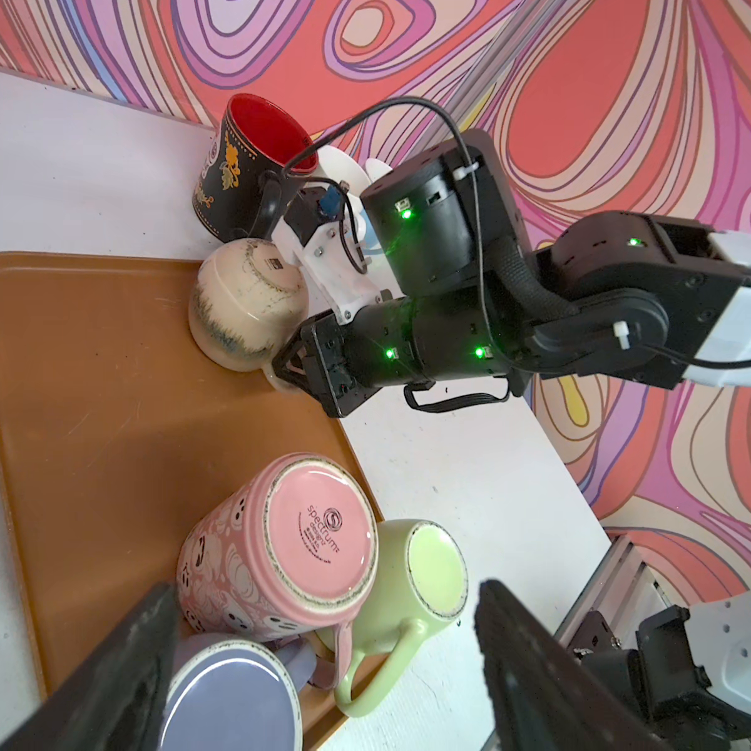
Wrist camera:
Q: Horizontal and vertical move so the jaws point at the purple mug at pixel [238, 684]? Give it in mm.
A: left by 41 and down by 126
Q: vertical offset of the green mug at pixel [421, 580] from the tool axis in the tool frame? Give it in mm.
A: down by 142
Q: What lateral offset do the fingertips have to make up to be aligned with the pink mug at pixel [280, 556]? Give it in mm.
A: left by 22
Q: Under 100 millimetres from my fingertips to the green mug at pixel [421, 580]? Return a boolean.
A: false
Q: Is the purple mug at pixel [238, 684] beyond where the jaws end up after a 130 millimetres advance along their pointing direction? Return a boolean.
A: false
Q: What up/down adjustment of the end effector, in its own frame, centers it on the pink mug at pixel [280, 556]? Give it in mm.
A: down by 82
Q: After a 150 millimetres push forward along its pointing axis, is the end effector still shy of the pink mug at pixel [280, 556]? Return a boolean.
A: false
